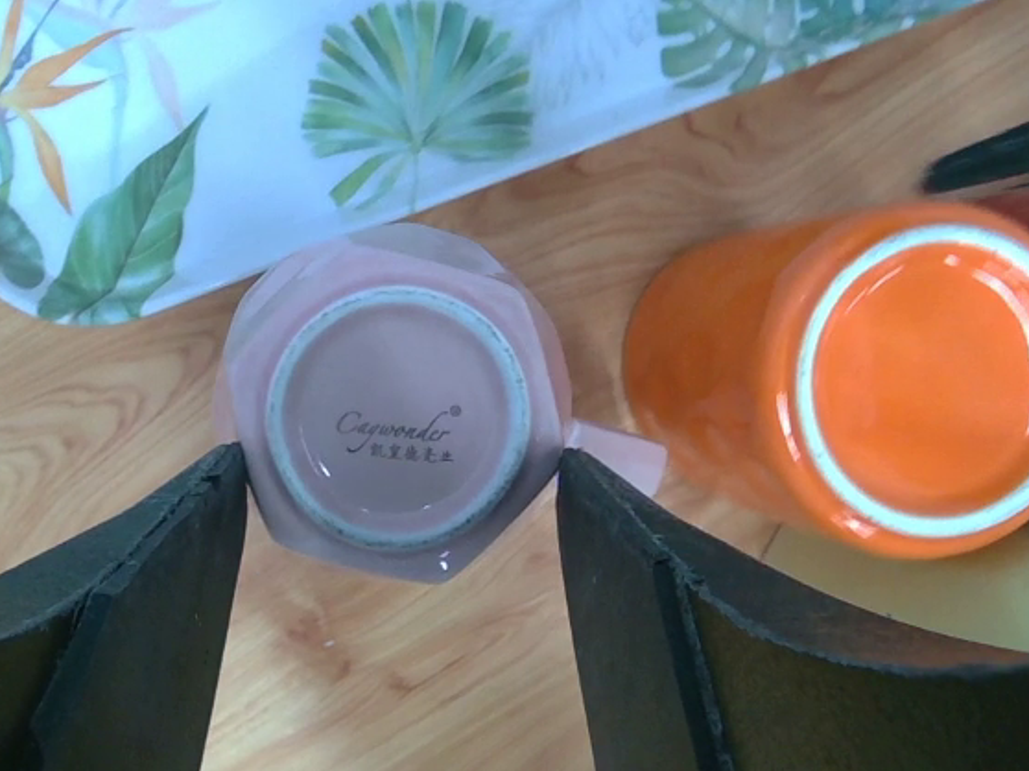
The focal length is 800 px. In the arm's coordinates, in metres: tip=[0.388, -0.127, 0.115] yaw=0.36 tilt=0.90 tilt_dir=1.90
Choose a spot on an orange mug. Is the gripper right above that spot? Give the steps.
Orange mug: at (862, 347)
Where the gripper would land: (399, 462)
Gap right in the image ~ 0.103 m
Gap up in the image ~ 0.023 m
Image right, in the arm's axes = (cos(yaw), sin(yaw)) = (cos(0.36), sin(0.36)) = (0.936, 0.352)
Image up, in the arm's axes = (-sin(yaw), cos(yaw)) = (-0.352, 0.936)
Move = gap right * image right + gap up * image up = 0.103 * (0.936, 0.352) + 0.023 * (-0.352, 0.936) = (0.088, 0.058) m
Target = tip + move = (0.388, -0.127) + (0.088, 0.058) = (0.476, -0.069) m
Distance to move = sqrt(0.088**2 + 0.058**2) = 0.105 m
Lined up (within 0.02 m)? 0.105 >= 0.02, so no
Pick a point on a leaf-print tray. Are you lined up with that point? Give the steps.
Leaf-print tray: at (194, 93)
Where the gripper would land: (399, 462)
Gap right in the image ~ -0.060 m
Gap up in the image ~ 0.102 m
Image right, in the arm's axes = (cos(yaw), sin(yaw)) = (cos(0.36), sin(0.36)) = (0.936, 0.352)
Image up, in the arm's axes = (-sin(yaw), cos(yaw)) = (-0.352, 0.936)
Move = gap right * image right + gap up * image up = -0.060 * (0.936, 0.352) + 0.102 * (-0.352, 0.936) = (-0.092, 0.074) m
Target = tip + move = (0.388, -0.127) + (-0.092, 0.074) = (0.296, -0.053) m
Distance to move = sqrt((-0.092)**2 + 0.074**2) = 0.118 m
Lined up (within 0.02 m)? 0.118 >= 0.02, so no
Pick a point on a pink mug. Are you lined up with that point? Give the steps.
Pink mug: at (395, 388)
Where the gripper would land: (399, 462)
Gap right in the image ~ -0.001 m
Gap up in the image ~ 0.013 m
Image right, in the arm's axes = (cos(yaw), sin(yaw)) = (cos(0.36), sin(0.36)) = (0.936, 0.352)
Image up, in the arm's axes = (-sin(yaw), cos(yaw)) = (-0.352, 0.936)
Move = gap right * image right + gap up * image up = -0.001 * (0.936, 0.352) + 0.013 * (-0.352, 0.936) = (-0.006, 0.012) m
Target = tip + move = (0.388, -0.127) + (-0.006, 0.012) = (0.382, -0.115) m
Distance to move = sqrt((-0.006)**2 + 0.012**2) = 0.013 m
Lined up (within 0.02 m)? 0.013 < 0.02, so yes
